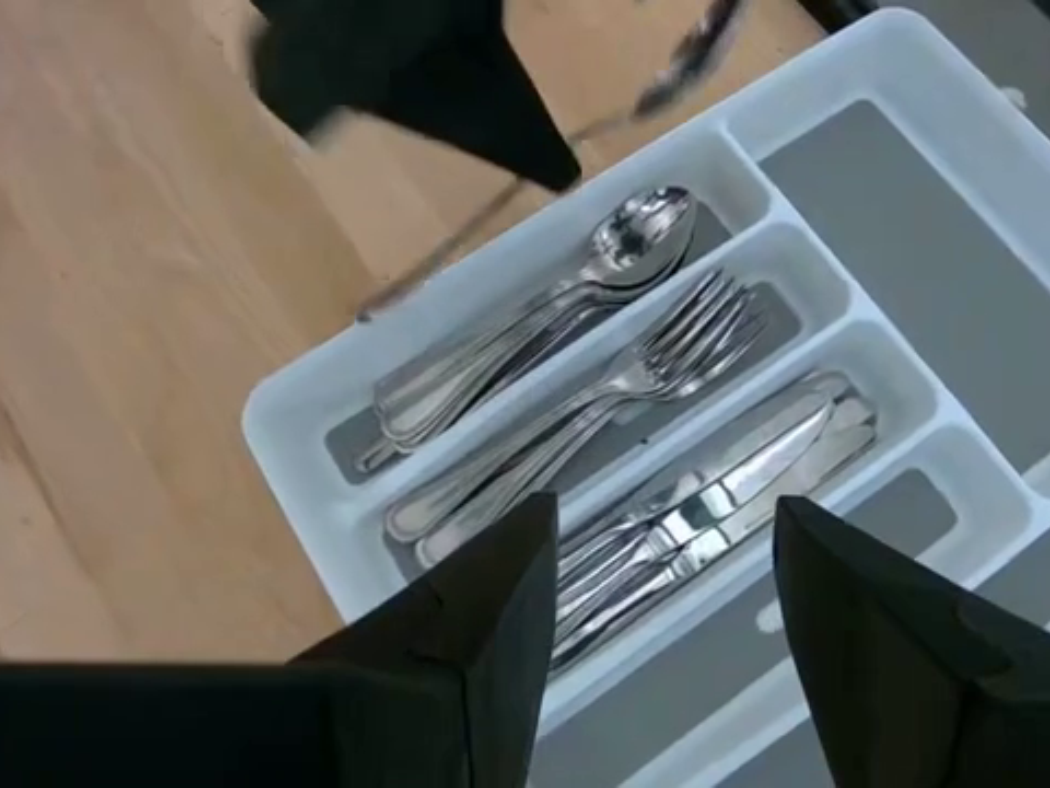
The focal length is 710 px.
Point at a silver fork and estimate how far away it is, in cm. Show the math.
Pixel: (690, 360)
Endpoints: (416, 548), (756, 312)
Apparent span = sqrt((756 - 416)^2 + (548 - 312)^2) = 414 px
True span: about 19.4 cm
Distance = focal length * true span / apparent span = 710 * 19.4 / 414 = 33.3 cm
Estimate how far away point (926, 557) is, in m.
0.324
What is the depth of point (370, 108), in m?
0.196
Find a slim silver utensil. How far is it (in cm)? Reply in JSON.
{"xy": [698, 53], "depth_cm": 40.8}
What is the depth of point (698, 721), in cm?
30.9
